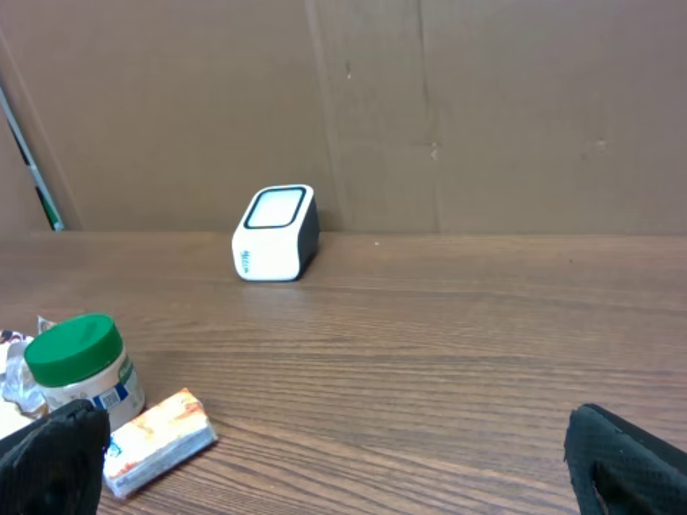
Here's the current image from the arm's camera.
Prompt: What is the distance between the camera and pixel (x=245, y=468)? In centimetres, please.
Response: roughly 32.8 centimeters

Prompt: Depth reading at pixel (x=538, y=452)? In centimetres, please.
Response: roughly 30.0 centimeters

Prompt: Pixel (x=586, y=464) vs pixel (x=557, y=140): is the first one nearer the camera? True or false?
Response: true

